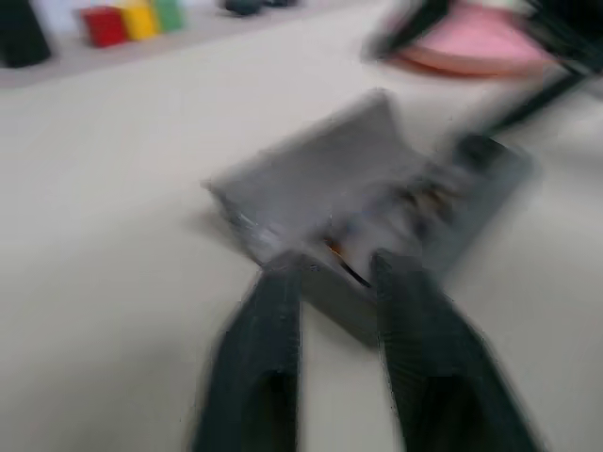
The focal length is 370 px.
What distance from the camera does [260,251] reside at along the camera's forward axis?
7.63 inches

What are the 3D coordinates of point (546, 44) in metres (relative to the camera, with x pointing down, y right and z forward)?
(-0.085, 0.114, 0.171)

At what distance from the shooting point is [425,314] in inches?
2.69

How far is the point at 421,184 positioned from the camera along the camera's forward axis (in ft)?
0.71

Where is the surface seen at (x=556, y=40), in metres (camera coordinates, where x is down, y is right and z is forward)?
(-0.083, 0.113, 0.164)

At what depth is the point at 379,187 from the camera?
223mm

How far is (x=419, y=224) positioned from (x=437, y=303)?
13.3 centimetres

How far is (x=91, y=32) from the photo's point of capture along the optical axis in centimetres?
47.6

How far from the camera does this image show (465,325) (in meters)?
0.07

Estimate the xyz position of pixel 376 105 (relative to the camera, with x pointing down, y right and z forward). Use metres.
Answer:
(-0.084, 0.052, 0.257)

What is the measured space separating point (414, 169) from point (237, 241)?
0.12 meters

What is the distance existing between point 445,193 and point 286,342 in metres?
0.17

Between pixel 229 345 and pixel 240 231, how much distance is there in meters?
0.14

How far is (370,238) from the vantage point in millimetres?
191

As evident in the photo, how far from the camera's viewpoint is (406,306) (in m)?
0.07

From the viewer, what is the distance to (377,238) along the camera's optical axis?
0.19m
